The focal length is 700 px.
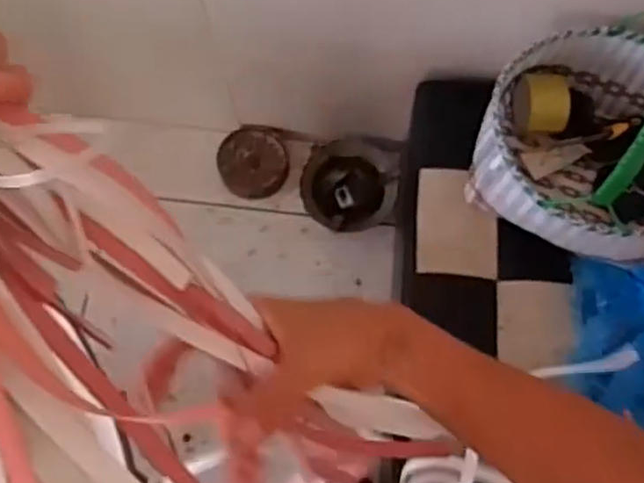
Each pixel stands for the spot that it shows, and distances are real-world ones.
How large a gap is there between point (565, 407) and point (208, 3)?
1018 millimetres

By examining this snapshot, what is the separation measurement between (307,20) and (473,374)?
98.6cm

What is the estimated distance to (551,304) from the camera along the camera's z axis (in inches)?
39.88

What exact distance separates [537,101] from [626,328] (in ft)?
1.19

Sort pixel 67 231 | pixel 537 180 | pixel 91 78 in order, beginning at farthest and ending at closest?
pixel 91 78 > pixel 537 180 > pixel 67 231

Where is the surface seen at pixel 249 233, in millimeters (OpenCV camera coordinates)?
(-144, -22, 1426)

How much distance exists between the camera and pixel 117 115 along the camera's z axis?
132.2 centimetres

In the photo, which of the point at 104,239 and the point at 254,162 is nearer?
the point at 104,239

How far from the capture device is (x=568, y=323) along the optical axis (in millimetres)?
998

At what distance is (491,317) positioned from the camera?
1.01 meters

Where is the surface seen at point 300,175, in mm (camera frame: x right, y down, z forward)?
(-42, -145, 1462)

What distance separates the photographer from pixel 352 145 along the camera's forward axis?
141.4 cm

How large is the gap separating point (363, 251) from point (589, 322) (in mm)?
534

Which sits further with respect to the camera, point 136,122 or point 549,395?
point 136,122

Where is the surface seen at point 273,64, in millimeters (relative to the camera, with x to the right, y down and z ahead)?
(-91, -344, 1320)

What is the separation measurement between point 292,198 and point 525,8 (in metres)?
0.60

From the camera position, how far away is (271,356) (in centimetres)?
38.6

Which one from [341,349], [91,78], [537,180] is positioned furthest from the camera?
[91,78]

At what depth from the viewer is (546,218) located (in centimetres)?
90.3

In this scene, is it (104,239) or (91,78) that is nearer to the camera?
(104,239)

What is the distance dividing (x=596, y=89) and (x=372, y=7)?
41.8 cm

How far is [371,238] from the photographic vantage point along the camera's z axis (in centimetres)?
142.8

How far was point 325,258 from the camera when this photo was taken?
56.23 inches
